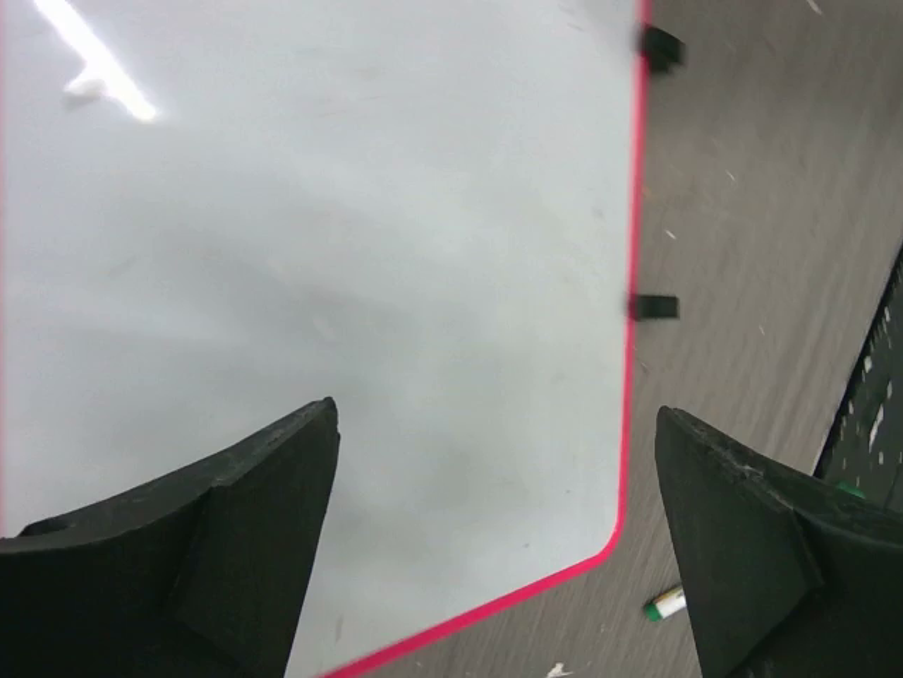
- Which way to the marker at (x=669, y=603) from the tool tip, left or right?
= right
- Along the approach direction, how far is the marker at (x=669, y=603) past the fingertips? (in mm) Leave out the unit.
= 28
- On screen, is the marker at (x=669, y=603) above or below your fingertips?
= below
